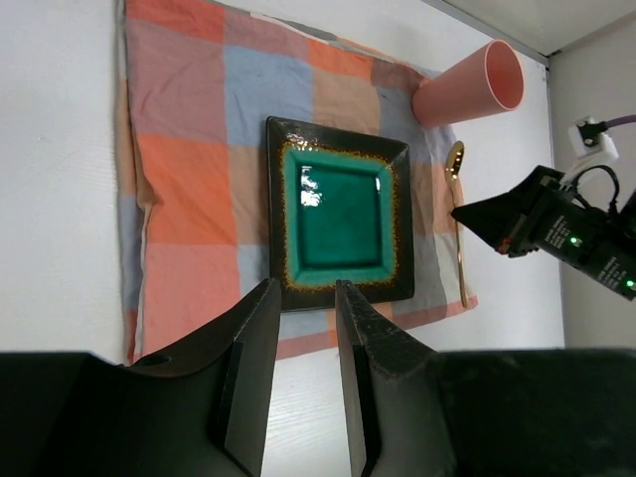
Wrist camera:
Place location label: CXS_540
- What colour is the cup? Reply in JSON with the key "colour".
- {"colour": "pink"}
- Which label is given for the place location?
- The place location label is CXS_540.
- Tell me whether the cup at x=467, y=84 sits left of the fingers. Write 1 for yes and 0 for no.
- 0
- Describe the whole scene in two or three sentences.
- A checked cloth in orange, blue and brown tones lies on a white surface, with a square dish, a cup and a gold-coloured utensil on or beside it. Two dark gripper fingers reach in from the bottom of the view. Another black gripper or robot part comes in from the right, close to the utensil.
- Please estimate how far the cup at x=467, y=84 lies ahead of the gripper tips along its pointing axis. No need to be exact.
- 37 centimetres.
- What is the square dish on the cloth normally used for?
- Serving or holding food
